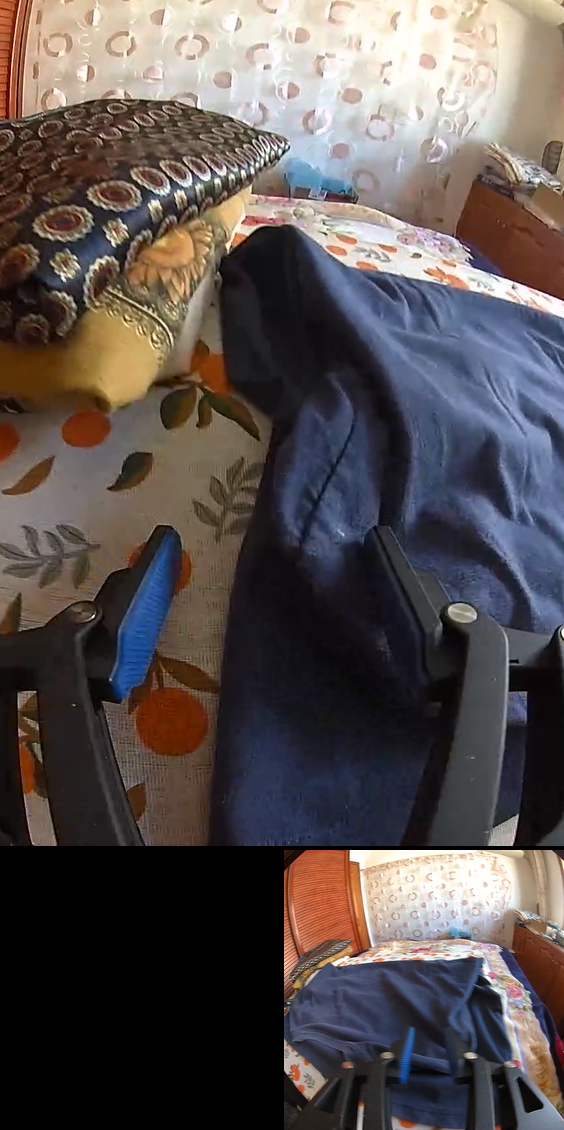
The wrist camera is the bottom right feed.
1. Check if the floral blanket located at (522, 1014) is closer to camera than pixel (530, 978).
Yep.
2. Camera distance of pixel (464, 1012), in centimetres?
I'd estimate 19.3 cm.
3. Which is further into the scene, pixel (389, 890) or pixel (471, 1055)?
My answer is pixel (389, 890).
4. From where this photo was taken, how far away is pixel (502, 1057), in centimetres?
13.6 cm from the camera.
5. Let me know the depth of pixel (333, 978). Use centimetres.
Somewhere near 31.9 cm.
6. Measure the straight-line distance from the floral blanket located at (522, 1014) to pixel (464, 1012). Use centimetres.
53.9 cm
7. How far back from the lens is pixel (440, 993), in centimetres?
It's roughly 22.5 cm from the lens.
